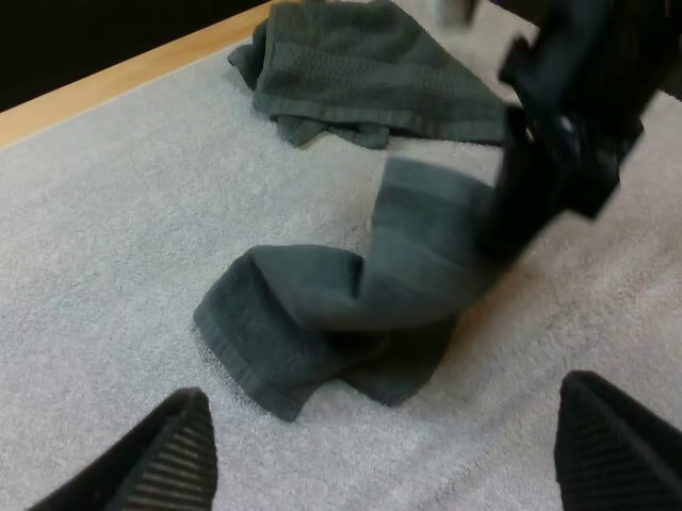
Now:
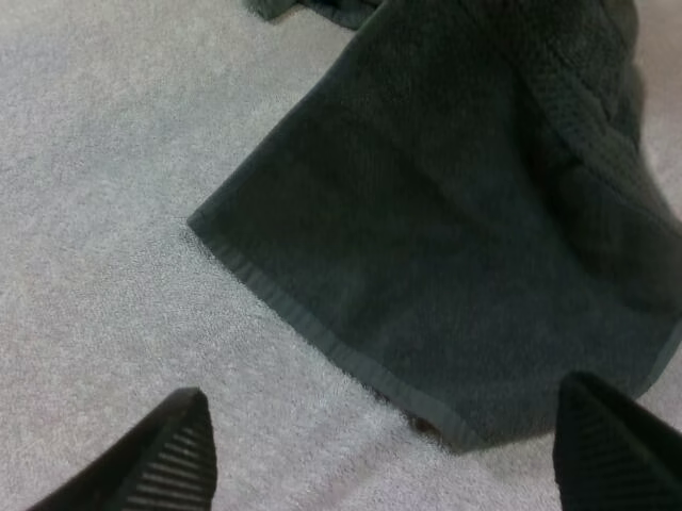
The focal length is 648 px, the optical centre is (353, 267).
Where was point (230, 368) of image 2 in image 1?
[268, 451]
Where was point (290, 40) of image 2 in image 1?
[317, 162]
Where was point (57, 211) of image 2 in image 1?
[118, 318]
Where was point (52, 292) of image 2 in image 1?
[113, 388]
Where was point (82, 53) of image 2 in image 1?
[141, 184]
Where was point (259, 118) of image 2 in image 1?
[291, 228]
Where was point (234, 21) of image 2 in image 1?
[269, 149]
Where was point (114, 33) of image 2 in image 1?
[168, 166]
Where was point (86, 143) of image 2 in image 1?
[144, 259]
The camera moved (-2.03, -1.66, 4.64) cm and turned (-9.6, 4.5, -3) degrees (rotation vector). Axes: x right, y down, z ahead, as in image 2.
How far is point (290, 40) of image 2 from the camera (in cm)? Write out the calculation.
In image 1: (317, 162)
Lens distortion: small
Corrected for the turn = (317, 162) rotated by (9.6, -4.5, 3) degrees = (272, 42)
Shift in x = 272 − 290 = -18 px
Pixels from centre = 272 − 353 = -81 px
Depth = (focal length × move right − pixels from centre × move ahead) / shift = (648 × (-2.03) − (-81) × 4.64) / (-18) = (-1315.44 − (-375.84)) / (-18) = -939.6 / (-18) = 52.2 cm
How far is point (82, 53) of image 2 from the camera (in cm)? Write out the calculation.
In image 1: (141, 184)
Lens distortion: small
Corrected for the turn = (141, 184) rotated by (9.6, -4.5, 3) degrees = (81, 52)
Shift in x = 81 − 82 = -1 px, too small to triangulate
Estimated depth ≈ 49.9 cm
